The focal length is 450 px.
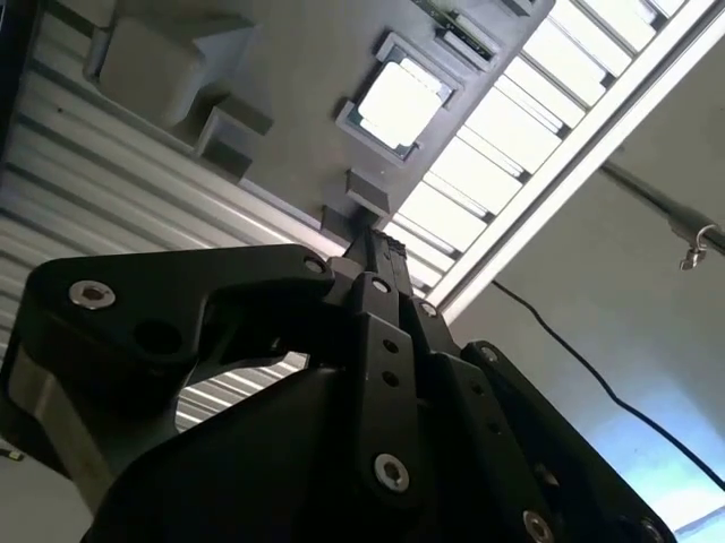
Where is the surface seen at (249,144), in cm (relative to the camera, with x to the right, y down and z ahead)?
(-7.7, -8.7, 30.7)

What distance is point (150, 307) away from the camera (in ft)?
0.243

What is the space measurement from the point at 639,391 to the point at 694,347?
248 mm

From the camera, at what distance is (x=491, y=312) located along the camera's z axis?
144.8 centimetres

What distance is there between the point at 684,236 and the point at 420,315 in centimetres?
48.3

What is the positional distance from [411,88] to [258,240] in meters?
0.164

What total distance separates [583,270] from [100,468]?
58.45 inches

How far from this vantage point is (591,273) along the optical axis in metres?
1.365

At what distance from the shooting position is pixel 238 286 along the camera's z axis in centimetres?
9.0

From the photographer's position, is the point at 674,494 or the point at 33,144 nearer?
the point at 33,144

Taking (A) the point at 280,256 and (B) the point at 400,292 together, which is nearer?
(A) the point at 280,256

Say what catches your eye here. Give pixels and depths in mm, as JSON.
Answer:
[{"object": "cpu", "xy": [399, 102], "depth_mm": 280}]

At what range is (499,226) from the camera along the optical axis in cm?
35.2

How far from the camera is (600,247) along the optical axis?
1317 millimetres

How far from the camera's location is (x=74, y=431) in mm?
66

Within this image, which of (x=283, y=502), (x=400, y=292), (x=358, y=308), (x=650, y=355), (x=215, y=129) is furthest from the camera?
(x=650, y=355)

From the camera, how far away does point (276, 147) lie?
309 mm

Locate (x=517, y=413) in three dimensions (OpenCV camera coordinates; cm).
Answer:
(3.5, 3.2, 10.0)
